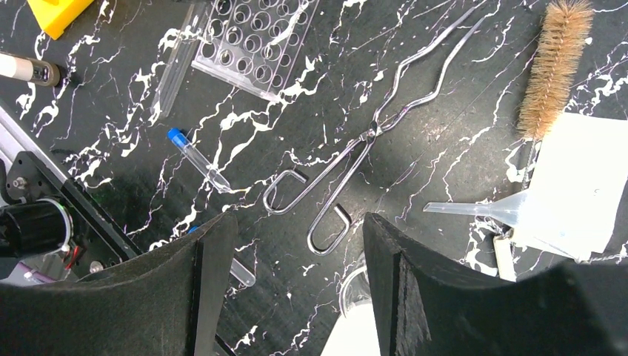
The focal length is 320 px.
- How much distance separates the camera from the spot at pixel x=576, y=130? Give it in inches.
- Close to 9.1 in.
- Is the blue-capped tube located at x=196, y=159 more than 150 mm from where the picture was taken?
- Yes.
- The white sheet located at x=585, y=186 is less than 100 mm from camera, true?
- No.
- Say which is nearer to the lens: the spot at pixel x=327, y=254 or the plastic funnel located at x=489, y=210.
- Should be the plastic funnel located at x=489, y=210.
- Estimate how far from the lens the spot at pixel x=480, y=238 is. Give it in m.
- It's roughly 0.259 m from the lens.
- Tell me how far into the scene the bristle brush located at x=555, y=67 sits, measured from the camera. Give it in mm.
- About 215 mm.
